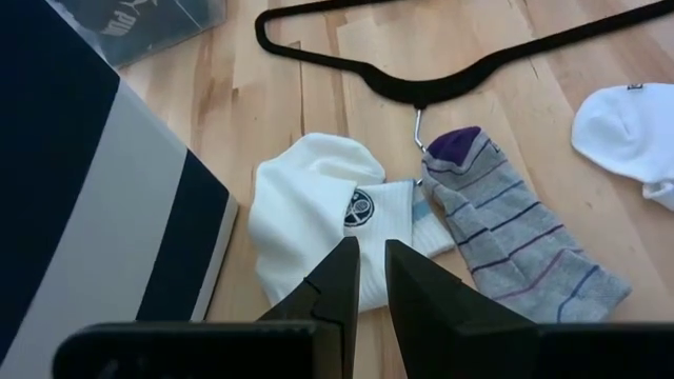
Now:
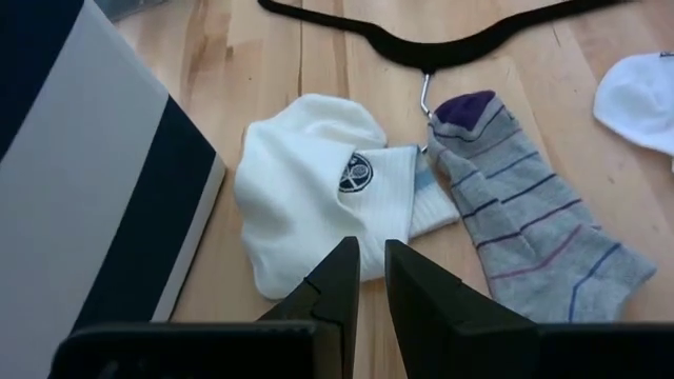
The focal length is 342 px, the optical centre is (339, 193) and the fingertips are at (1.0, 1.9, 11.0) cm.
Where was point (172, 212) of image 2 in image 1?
[193, 253]
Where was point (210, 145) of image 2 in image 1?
[224, 187]
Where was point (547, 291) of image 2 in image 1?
[535, 311]
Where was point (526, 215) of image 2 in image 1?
[514, 240]
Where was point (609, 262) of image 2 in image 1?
[589, 283]
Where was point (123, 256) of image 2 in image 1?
[155, 297]
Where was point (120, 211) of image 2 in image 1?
[152, 257]
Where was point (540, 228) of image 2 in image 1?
[527, 253]
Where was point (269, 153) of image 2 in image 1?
[278, 191]
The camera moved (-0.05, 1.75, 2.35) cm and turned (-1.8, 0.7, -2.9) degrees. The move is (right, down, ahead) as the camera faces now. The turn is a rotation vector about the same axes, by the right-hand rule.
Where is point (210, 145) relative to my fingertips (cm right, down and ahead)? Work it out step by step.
Same point in image 1: (224, 187)
Lens distortion: small
Corrected for the turn = (224, 187) rotated by (1.8, -0.7, 2.9) degrees = (220, 170)
Parallax in y = 170 − 145 = 25 px
Pixels from centre = 170 − 193 = -23 px
Depth = (focal length × move down − pixels from centre × move ahead) ÷ parallax = (342 × 1.75 − (-23) × 2.35) ÷ 25 = (598.5 − (-54.05)) ÷ 25 = 652.55 ÷ 25 = 26.1 cm
Right of the camera = (x − centre x) × depth ÷ focal length = (210 − 339) × 26.1 ÷ 342 = -9.8 cm
Down from the camera = (y − centre y) × depth ÷ focal length = (145 − 193) × 26.1 ÷ 342 = -3.7 cm
From the fingertips = (right, down, depth) − fingertips = (-9.8, -3.7, 26.1) − (1.0, 1.9, 11.0) = (-10.8, -5.6, 15.1) cm
If I closed now, would that point be between the fingertips? no
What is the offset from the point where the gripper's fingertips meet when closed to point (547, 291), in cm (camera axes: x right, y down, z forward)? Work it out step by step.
Same point in image 1: (535, 311)
Lens distortion: small
Corrected for the turn = (535, 311) rotated by (1.8, -0.7, 2.9) degrees = (522, 308)
Parallax in x = 522 − 547 = -25 px
Pixels from centre = 522 − 339 = 183 px
Depth = (focal length × move right − pixels from centre × move ahead) ÷ parallax = (342 × (-0.05) − 183 × 2.35) ÷ (-25) = (-17.1 − 430.05) ÷ (-25) = -447.15 ÷ (-25) = 17.9 cm
Right of the camera = (x − centre x) × depth ÷ focal length = (547 − 339) × 17.9 ÷ 342 = 10.9 cm
Down from the camera = (y − centre y) × depth ÷ focal length = (291 − 193) × 17.9 ÷ 342 = 5.1 cm
From the fingertips = (right, down, depth) − fingertips = (10.9, 5.1, 17.9) − (1.0, 1.9, 11.0) = (9.9, 3.2, 6.9) cm
If I closed now, would that point be between the fingertips? no
